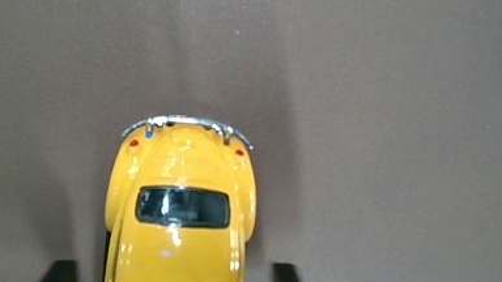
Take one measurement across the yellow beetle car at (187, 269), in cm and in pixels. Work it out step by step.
Real span: about 3.9 cm
Edge pixels: (106, 262), (243, 275)
Apparent span = sqrt((243 - 106)^2 + (275 - 262)^2) = 138 px
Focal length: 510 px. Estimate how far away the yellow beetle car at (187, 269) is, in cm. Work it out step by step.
Depth = focal length * real span / apparent span = 510 * 3.9 / 138 = 14.4 cm
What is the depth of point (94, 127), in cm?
16.8
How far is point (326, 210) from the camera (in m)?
0.176
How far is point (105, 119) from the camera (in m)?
0.168
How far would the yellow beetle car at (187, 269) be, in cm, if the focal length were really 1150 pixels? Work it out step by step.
Depth = focal length * real span / apparent span = 1150 * 3.9 / 138 = 32.5 cm
